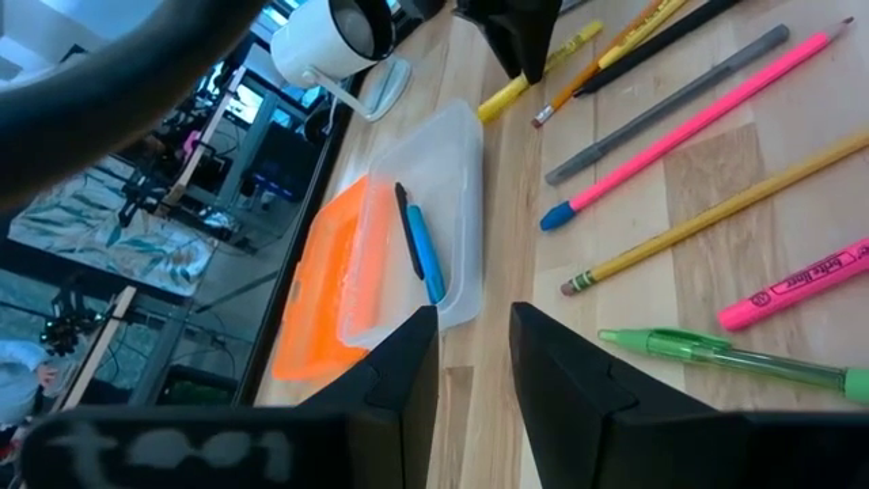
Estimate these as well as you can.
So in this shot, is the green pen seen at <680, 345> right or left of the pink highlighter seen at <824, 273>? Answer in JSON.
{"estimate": "left"}
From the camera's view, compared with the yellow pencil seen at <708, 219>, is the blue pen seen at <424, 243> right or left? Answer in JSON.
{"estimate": "left"}
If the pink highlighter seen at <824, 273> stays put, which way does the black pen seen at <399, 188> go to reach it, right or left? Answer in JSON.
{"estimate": "right"}
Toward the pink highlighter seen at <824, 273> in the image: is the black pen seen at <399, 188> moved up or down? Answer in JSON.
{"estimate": "down"}
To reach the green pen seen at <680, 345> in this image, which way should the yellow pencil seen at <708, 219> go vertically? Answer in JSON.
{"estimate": "down"}
